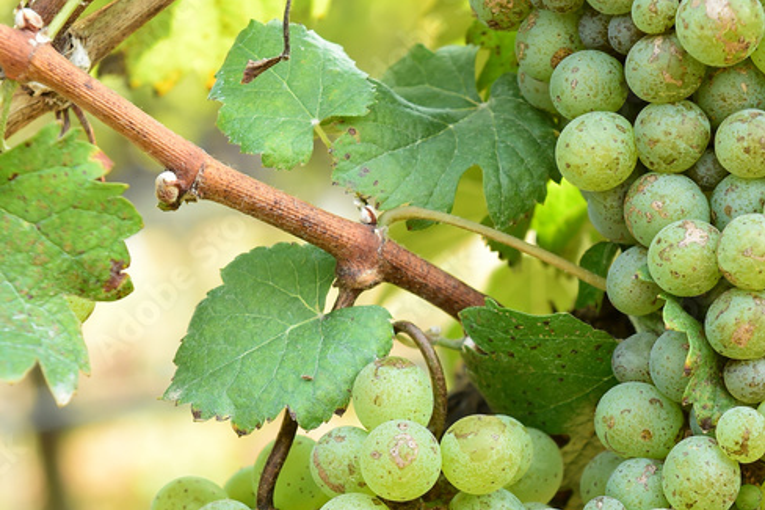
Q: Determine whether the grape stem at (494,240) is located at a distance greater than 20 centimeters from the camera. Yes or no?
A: Yes.
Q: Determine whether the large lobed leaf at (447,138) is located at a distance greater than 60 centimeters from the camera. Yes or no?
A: No.
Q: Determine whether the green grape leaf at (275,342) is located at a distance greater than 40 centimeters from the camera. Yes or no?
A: No.
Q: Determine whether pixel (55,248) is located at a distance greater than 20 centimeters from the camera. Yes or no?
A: Yes.
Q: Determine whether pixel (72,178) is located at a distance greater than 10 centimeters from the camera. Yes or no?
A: Yes.
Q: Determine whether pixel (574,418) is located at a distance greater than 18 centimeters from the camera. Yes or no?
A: Yes.
